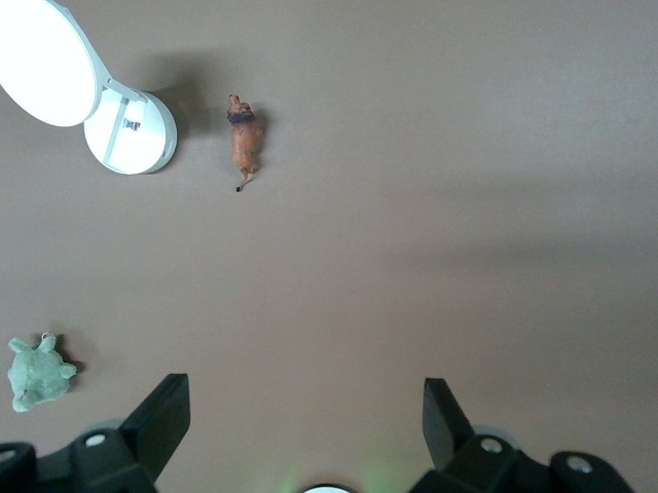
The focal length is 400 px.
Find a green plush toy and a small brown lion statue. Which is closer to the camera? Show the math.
Green plush toy: pixel (39, 374), depth ≈ 64.3 cm
Small brown lion statue: pixel (245, 134), depth ≈ 52.1 cm
Compare the depths: 52.1 < 64.3
Closer: small brown lion statue
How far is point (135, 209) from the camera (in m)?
0.607
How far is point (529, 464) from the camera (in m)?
0.106
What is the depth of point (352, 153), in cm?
56.9
